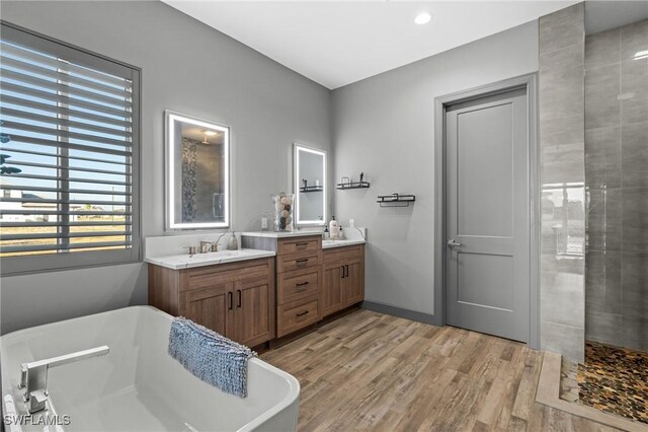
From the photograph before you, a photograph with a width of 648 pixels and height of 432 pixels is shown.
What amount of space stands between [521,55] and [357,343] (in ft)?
10.1

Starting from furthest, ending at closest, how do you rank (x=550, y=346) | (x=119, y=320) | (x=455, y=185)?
1. (x=455, y=185)
2. (x=550, y=346)
3. (x=119, y=320)

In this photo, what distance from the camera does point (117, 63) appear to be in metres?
2.31

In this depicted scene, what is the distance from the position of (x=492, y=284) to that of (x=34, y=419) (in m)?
3.40

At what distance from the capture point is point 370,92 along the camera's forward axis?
396cm

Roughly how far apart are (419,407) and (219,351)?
4.34 ft

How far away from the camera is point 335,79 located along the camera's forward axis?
405 centimetres

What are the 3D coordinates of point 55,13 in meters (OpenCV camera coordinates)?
(-1.78, -1.34, 2.05)

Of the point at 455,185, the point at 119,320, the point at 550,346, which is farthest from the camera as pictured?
the point at 455,185

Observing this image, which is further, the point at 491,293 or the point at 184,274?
the point at 491,293

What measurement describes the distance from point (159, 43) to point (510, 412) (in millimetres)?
3691

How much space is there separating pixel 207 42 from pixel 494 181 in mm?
3077

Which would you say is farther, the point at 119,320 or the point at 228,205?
the point at 228,205

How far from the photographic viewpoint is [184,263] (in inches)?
85.9

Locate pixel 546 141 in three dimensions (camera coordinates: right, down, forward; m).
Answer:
(1.93, -0.65, 2.68)

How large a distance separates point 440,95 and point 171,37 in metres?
2.67

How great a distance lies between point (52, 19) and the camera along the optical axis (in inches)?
80.1

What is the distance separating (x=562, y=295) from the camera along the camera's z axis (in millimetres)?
2611

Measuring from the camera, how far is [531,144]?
284 cm

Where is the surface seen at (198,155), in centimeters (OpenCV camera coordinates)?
(-114, -55, 281)

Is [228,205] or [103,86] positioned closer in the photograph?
[103,86]

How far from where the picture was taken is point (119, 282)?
2.31 m

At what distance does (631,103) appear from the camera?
2.76m
